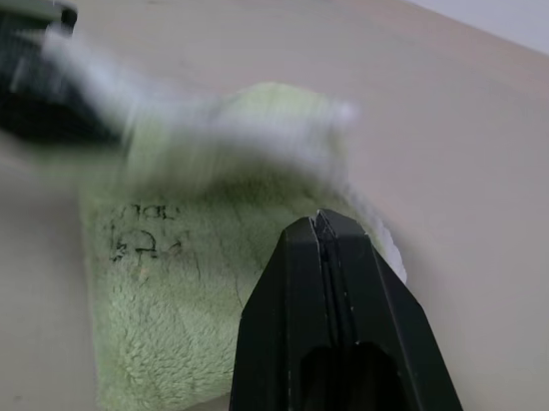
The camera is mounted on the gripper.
<question>What's the depth of the surface at (277, 247) in this frame?</question>
<answer>Estimated at 8 centimeters.</answer>
<question>Give the depth of the surface at (391, 300) relative to the camera.</question>
<answer>Approximately 7 centimeters.</answer>
<question>How much distance separates the camera from the surface at (95, 223)?</question>
<answer>Around 17 centimeters.</answer>
<question>Estimate how far from the lens the surface at (203, 388) is.</question>
<answer>Maybe 12 centimeters.</answer>
